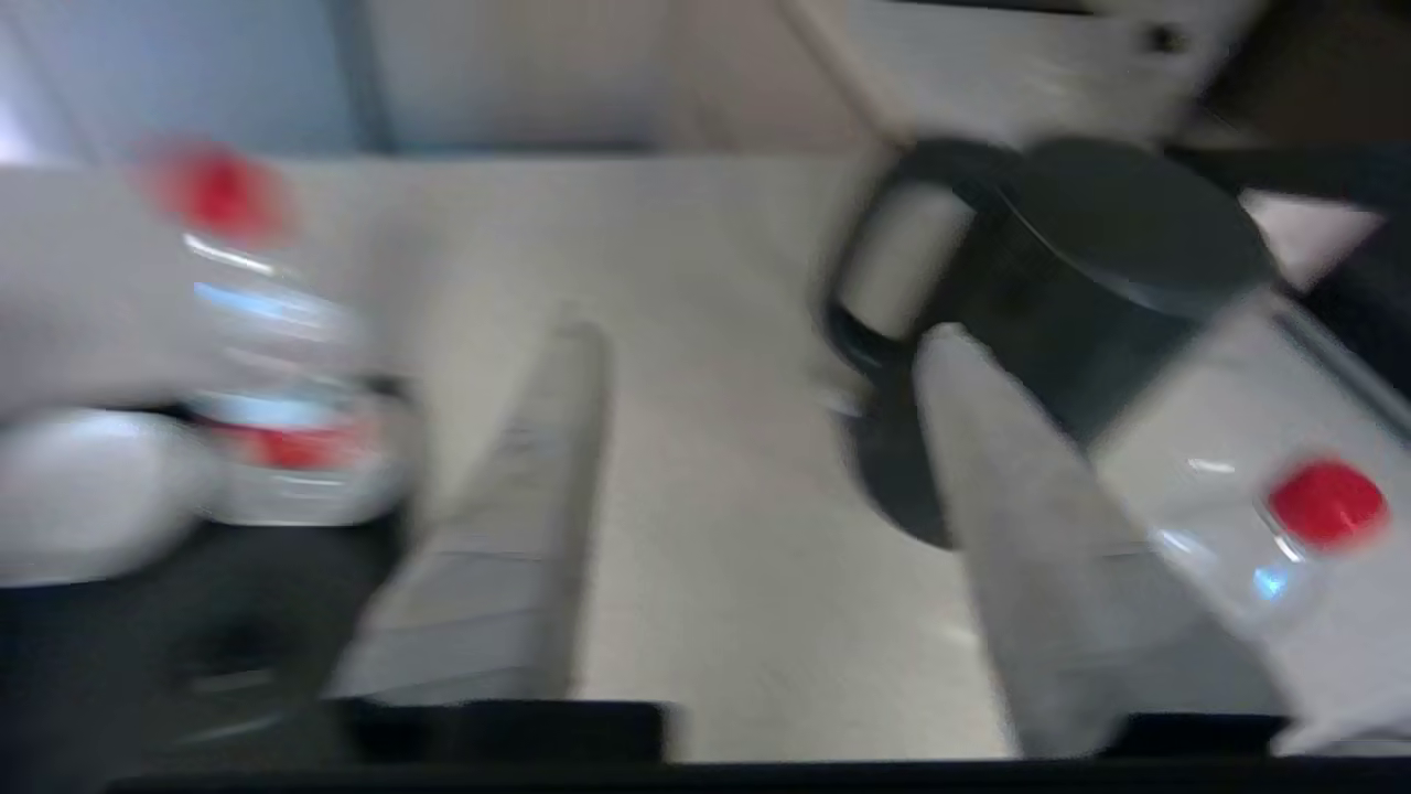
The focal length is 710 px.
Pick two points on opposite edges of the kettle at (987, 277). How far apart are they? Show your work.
Physical size ≈ 15.4 cm
Edges: (887, 167), (1115, 418)
Size in the image = √((1115 − 887)² + (418 − 167)²) = 339 px
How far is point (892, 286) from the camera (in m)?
0.566
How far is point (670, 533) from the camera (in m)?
0.396
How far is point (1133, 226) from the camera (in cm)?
28.8
